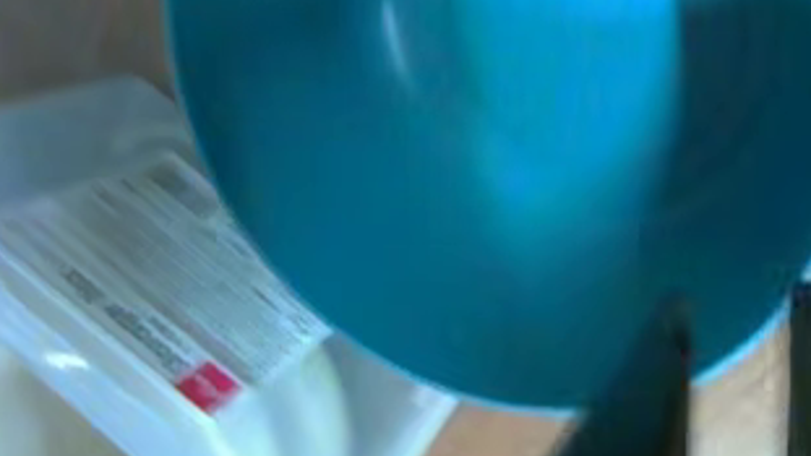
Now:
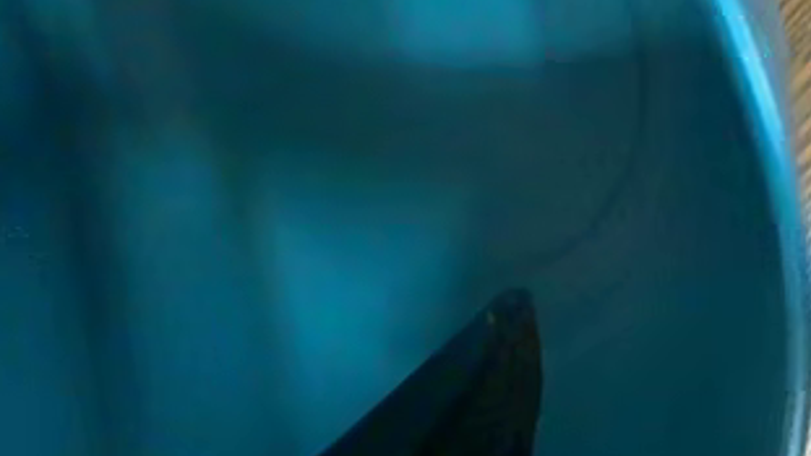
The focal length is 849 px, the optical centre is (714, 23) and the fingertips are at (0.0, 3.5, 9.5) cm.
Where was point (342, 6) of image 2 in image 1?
out of view
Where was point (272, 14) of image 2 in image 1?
out of view
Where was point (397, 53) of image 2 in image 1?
[587, 12]
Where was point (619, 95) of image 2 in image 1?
[729, 38]
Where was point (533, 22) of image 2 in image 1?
out of view
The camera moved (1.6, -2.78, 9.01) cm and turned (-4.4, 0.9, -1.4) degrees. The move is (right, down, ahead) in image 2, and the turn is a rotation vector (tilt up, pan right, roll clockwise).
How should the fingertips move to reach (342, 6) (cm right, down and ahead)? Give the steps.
Same point in image 1: out of view, so can't triangulate
Depth ≈ 15.3 cm
Right of the camera = (x - centre x) · depth / focal length = (342 - 714) · 15.3 / 849 = -6.7 cm
Down from the camera = (y - centre y) · depth / focal length = (6 - 23) · 15.3 / 849 = -0.3 cm
From the fingertips = (right, down, depth) - fingertips = (-6.7, -0.3, 15.3) - (0.0, 3.5, 9.5) = (-6.7, -3.8, 5.8) cm
Would closing now pinch that exact spot? no
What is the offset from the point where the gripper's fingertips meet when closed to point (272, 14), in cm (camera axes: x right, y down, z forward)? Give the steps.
Same point in image 1: out of view, so can't triangulate
Depth ≈ 15.7 cm
Right of the camera = (x - centre x) · depth / focal length = (272 - 714) · 15.7 / 849 = -8.2 cm
Down from the camera = (y - centre y) · depth / focal length = (14 - 23) · 15.7 / 849 = -0.2 cm
From the fingertips = (right, down, depth) - fingertips = (-8.2, -0.2, 15.7) - (0.0, 3.5, 9.5) = (-8.2, -3.7, 6.2) cm
Would closing now pinch that exact spot? no
